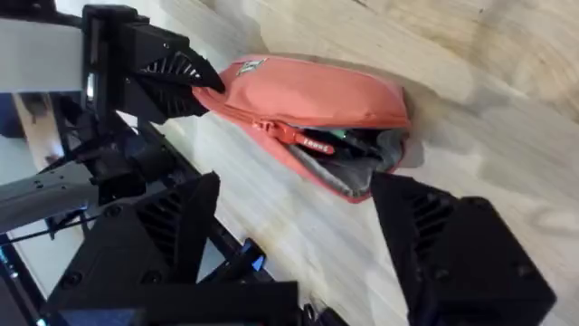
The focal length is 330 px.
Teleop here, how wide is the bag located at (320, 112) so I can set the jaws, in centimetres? about 9.2 centimetres
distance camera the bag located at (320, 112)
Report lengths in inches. about 9.9 inches
